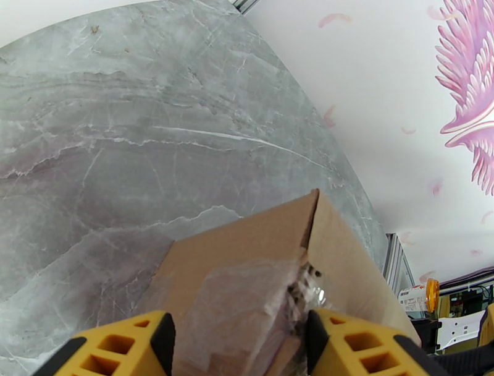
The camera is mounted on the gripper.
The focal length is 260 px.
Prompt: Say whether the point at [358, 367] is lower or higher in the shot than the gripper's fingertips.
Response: lower

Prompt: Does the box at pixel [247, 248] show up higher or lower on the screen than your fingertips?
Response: higher

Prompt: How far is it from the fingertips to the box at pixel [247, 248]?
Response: 4.8 centimetres

